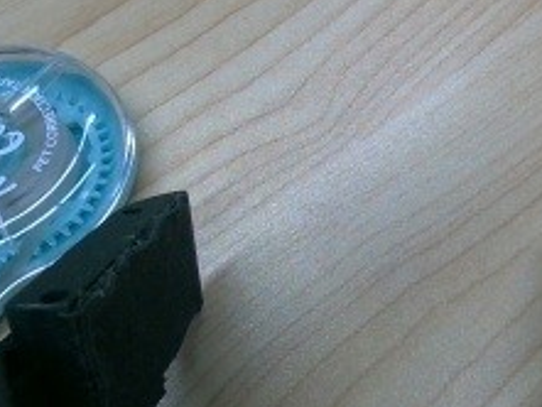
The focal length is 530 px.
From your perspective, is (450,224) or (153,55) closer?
(450,224)

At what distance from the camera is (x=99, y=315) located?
6.6 centimetres

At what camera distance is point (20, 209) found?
0.103 metres

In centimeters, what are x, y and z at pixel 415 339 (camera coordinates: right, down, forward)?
(2.6, 2.5, 9.3)

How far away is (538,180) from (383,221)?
0.034 metres

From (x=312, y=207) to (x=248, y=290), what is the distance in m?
0.021

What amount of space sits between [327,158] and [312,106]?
14mm

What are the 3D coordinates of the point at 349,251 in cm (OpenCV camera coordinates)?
(1.5, 0.9, 10.4)

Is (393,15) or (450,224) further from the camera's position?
(393,15)

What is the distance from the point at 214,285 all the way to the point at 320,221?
24 millimetres

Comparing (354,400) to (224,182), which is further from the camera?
(224,182)

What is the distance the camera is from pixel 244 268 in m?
0.105

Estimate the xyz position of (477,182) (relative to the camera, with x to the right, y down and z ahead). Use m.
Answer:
(0.043, -0.005, 0.106)

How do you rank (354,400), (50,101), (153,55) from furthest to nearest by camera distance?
(153,55) → (50,101) → (354,400)

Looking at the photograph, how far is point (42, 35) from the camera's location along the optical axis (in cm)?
14.2

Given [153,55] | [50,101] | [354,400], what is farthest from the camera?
[153,55]

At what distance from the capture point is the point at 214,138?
121 millimetres

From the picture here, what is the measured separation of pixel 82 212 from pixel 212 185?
0.025 m

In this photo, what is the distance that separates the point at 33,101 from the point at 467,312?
0.301ft

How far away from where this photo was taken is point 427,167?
109mm

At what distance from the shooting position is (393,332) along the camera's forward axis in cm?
9.5

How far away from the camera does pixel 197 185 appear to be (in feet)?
0.380

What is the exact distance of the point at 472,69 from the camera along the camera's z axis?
0.394 ft
